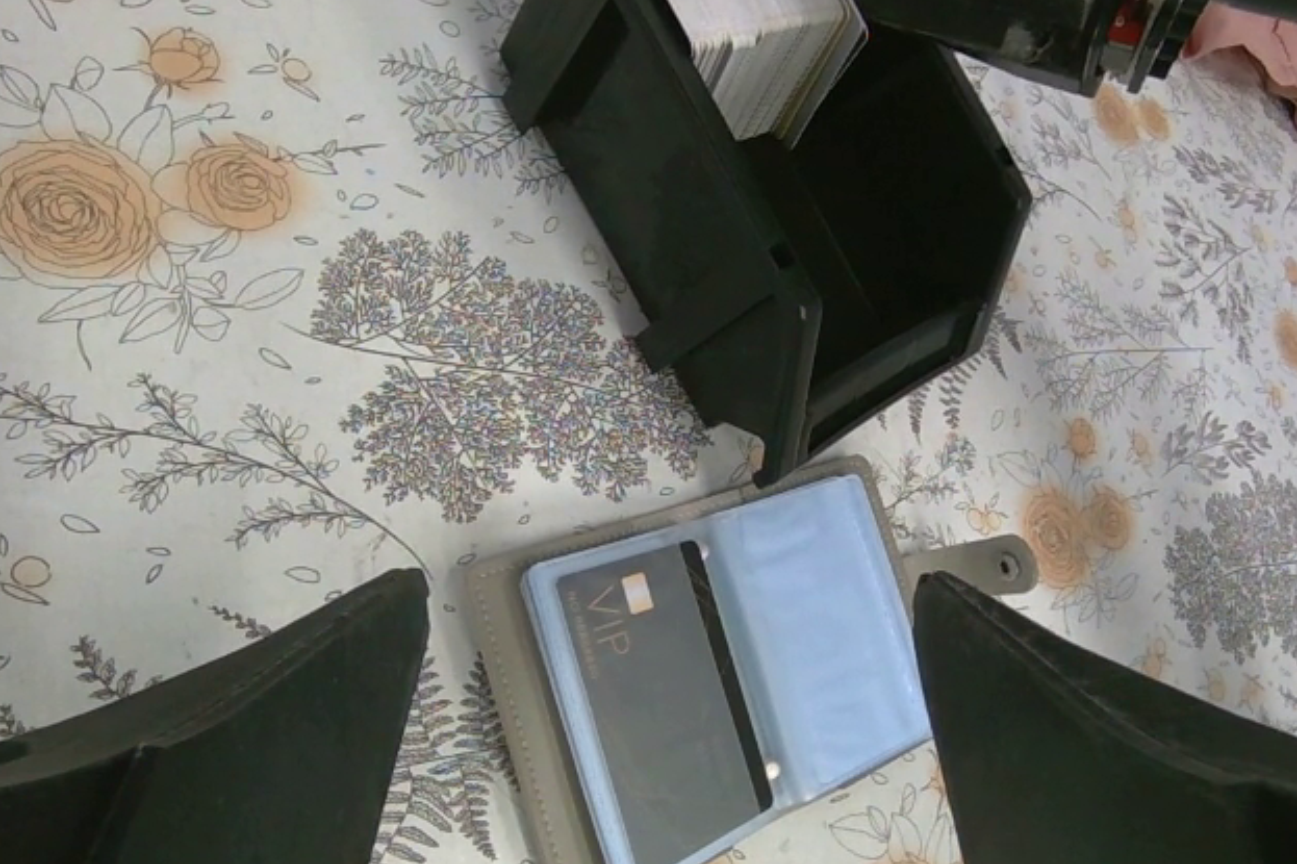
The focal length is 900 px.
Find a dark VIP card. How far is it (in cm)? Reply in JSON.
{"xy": [640, 606], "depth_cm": 26.1}
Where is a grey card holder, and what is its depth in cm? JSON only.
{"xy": [989, 565], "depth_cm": 32.1}
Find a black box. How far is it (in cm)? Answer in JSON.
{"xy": [837, 207], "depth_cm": 33.4}
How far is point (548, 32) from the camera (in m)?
0.262
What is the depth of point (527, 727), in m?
0.241
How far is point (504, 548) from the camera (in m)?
0.261
